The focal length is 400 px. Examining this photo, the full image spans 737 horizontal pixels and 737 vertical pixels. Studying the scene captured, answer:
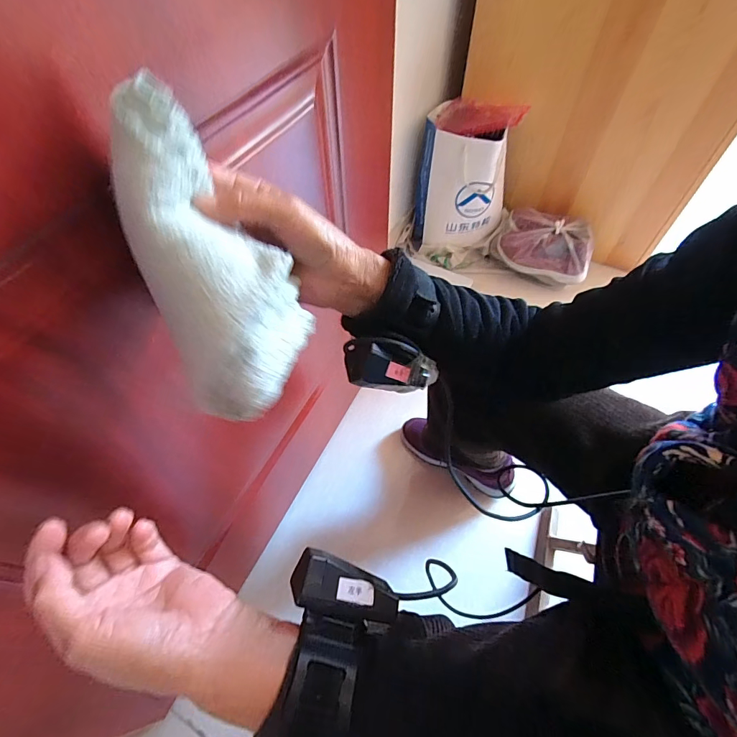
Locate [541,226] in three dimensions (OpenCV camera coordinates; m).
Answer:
(0.491, -0.402, 1.130)

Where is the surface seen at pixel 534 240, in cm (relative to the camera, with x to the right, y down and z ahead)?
(45.4, -35.0, 108.9)

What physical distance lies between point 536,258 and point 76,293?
1.089 metres

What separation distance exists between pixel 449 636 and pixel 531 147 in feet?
3.682

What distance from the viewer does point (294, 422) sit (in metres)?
0.708

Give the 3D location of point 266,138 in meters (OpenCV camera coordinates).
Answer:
(-0.091, -0.206, 0.356)

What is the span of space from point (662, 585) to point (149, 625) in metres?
0.322

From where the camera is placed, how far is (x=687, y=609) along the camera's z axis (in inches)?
9.46

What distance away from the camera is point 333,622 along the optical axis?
252 mm

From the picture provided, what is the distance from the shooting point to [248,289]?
0.229 meters

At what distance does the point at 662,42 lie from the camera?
2.599 ft

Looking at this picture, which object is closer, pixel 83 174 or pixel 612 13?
pixel 83 174

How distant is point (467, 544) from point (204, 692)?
61.9 centimetres

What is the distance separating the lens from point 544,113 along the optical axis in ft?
3.168

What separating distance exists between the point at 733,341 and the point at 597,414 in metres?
0.239

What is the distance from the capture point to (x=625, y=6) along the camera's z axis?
821 mm

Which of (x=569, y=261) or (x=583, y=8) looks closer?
(x=583, y=8)

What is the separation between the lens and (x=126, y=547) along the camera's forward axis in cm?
26.6

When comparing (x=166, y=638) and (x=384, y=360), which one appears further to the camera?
(x=384, y=360)

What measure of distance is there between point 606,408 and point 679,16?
83.5 cm

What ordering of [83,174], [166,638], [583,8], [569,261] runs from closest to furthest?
[166,638]
[83,174]
[583,8]
[569,261]

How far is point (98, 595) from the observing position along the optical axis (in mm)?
246

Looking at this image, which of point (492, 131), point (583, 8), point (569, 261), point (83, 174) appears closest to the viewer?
point (83, 174)
